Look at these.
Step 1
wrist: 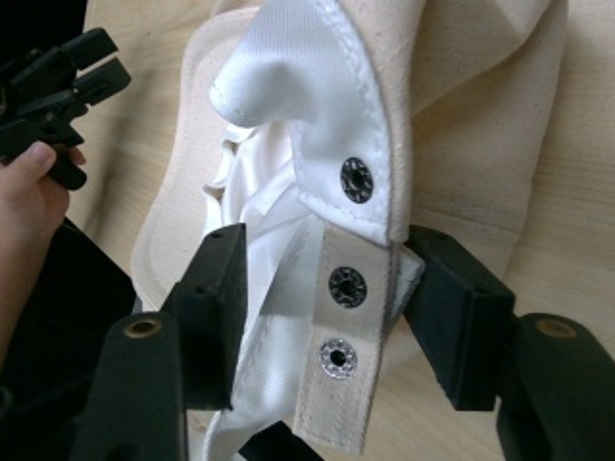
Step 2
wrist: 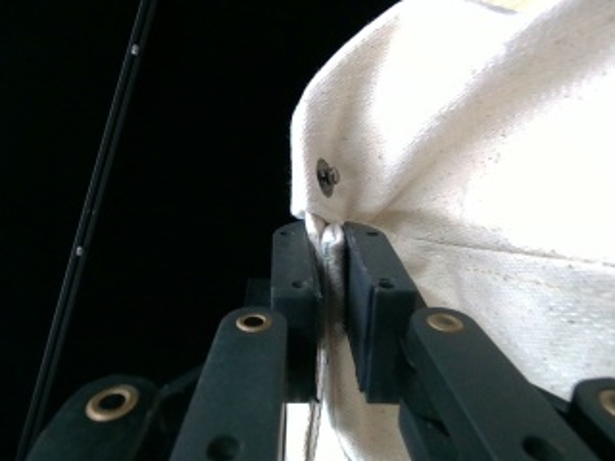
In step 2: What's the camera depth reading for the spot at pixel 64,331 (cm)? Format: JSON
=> {"result_cm": 105.2}
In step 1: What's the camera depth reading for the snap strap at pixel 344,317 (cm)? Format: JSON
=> {"result_cm": 8.6}
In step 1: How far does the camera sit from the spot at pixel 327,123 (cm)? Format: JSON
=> {"result_cm": 8.2}
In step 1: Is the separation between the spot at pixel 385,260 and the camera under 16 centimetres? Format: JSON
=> {"result": true}
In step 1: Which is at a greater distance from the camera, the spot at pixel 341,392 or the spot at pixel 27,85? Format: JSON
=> {"result": "spot at pixel 27,85"}
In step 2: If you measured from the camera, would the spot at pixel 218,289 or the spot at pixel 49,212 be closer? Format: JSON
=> {"result": "spot at pixel 49,212"}
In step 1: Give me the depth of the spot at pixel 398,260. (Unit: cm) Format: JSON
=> {"result_cm": 8.5}
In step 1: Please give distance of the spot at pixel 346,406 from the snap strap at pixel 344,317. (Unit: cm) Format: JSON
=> {"result_cm": 1.9}
